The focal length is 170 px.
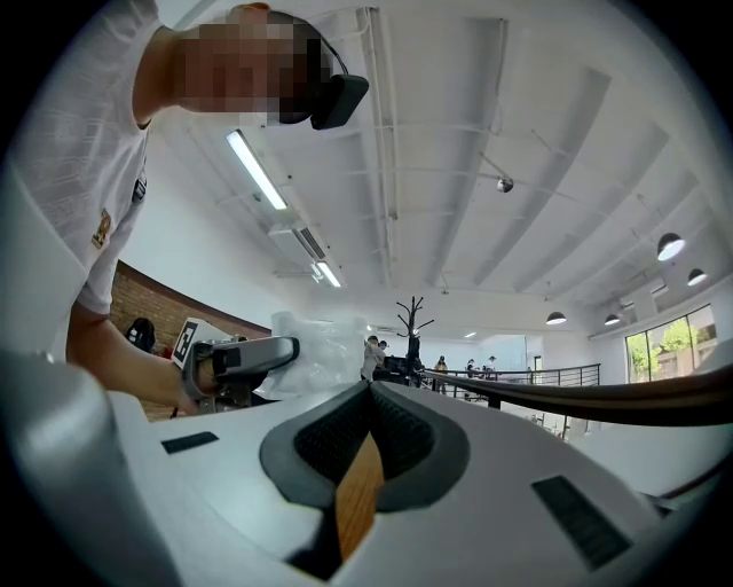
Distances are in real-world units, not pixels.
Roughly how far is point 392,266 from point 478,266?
2620 mm

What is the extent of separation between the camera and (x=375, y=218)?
3365 millimetres

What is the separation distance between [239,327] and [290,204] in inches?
122.07

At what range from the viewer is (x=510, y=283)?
4936mm

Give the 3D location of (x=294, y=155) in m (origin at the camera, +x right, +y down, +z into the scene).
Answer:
(-1.188, -2.274, 2.290)

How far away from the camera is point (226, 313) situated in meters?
3.243

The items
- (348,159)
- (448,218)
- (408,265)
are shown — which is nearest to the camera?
(348,159)

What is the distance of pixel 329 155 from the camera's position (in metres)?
2.318

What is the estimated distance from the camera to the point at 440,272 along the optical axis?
4.873 metres

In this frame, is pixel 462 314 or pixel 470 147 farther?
pixel 462 314

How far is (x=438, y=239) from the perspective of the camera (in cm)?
392.7

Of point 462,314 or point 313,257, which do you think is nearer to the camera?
point 313,257

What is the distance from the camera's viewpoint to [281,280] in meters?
4.923

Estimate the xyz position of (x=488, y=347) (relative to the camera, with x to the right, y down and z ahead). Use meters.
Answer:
(4.486, 2.032, 5.454)

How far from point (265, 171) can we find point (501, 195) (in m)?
4.004

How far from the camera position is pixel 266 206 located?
2953mm

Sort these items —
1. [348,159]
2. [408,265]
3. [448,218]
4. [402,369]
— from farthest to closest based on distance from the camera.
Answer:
[408,265] > [448,218] > [348,159] > [402,369]

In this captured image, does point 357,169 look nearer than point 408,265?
Yes

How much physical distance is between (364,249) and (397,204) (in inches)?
67.64

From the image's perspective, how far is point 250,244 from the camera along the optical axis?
12.316 feet

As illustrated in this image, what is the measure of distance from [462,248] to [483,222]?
3.106 feet

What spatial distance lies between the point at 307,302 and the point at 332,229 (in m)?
3.214

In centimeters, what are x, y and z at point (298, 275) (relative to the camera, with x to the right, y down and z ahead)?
(-199.7, -50.1, 482.8)
